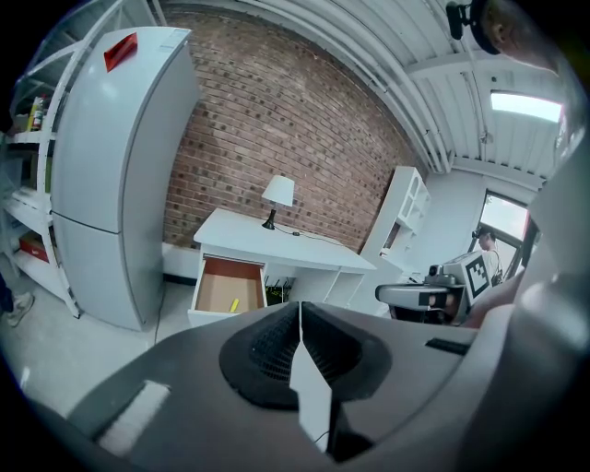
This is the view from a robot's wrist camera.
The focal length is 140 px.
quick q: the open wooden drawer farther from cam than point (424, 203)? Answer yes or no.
no

